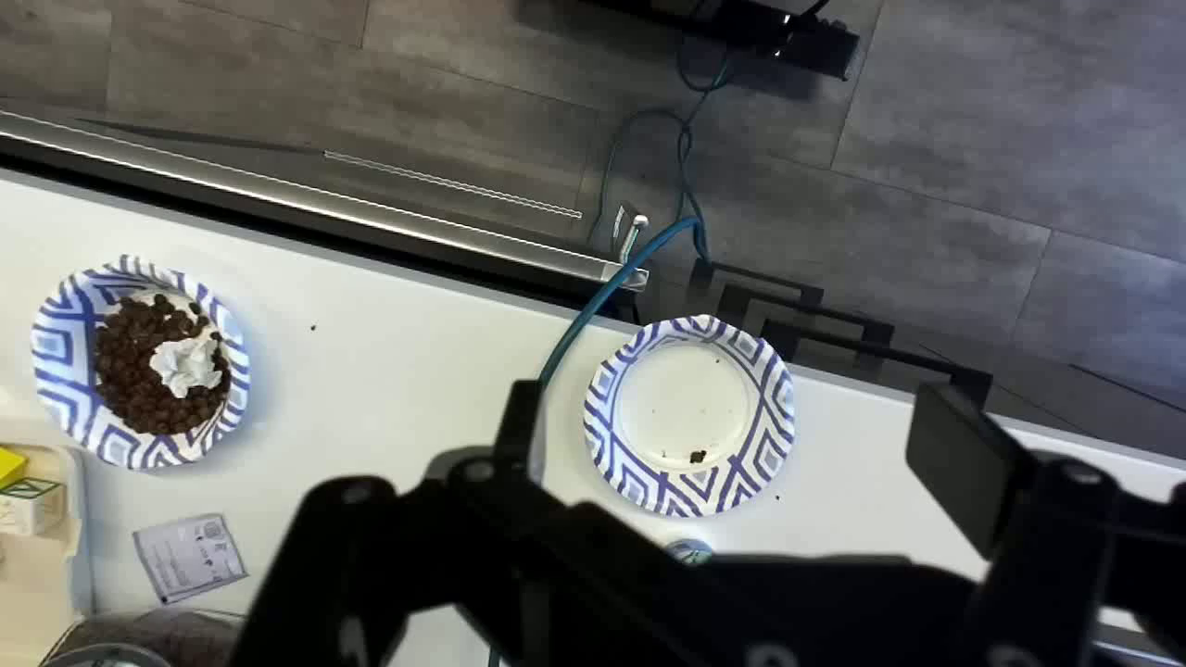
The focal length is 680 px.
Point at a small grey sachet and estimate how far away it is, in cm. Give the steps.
Pixel: (190, 557)
Endpoints: (145, 570), (233, 540)
Span in the image = sqrt((233 - 145)**2 + (570 - 540)**2) = 93 px
Real span ~ 7.9 cm
Distance = focal length * real span / span in the image = 680 * 7.9 / 93 = 57.8 cm
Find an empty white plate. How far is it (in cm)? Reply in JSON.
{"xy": [680, 399], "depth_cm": 51.4}
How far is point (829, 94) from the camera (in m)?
1.295
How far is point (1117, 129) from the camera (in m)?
1.298
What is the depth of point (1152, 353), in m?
1.399
